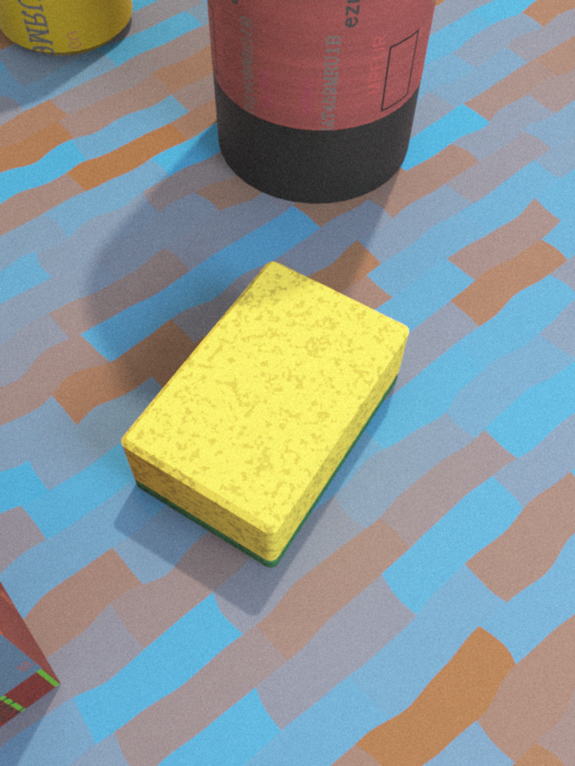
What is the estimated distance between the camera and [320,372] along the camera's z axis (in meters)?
0.252

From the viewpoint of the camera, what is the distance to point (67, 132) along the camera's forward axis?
0.359 meters

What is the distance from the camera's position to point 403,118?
320 millimetres

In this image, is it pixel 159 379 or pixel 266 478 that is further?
pixel 159 379

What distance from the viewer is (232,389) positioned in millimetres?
248

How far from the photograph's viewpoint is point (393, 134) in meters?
0.322

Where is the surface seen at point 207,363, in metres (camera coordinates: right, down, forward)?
(-0.026, -0.006, 0.253)

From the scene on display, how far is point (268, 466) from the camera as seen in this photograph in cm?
23.4

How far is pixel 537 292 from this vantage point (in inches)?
12.35

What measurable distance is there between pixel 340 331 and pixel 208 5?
139mm

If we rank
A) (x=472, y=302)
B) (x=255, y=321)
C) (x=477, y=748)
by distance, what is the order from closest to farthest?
(x=477, y=748) → (x=255, y=321) → (x=472, y=302)

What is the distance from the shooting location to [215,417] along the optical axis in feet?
0.797

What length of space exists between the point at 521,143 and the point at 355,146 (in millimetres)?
94

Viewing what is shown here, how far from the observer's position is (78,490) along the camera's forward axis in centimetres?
26.6

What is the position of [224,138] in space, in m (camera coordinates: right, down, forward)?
(-0.027, -0.106, 0.339)

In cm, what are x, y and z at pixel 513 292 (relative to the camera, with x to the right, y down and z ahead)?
(9.1, -3.6, 31.4)

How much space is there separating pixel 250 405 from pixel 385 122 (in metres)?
0.138

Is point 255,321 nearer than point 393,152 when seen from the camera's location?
Yes

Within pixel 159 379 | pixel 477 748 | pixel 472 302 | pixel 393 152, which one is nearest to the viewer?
pixel 477 748

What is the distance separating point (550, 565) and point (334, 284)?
0.134 meters

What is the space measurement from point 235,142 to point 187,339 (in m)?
0.092

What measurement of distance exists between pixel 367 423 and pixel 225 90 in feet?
0.480
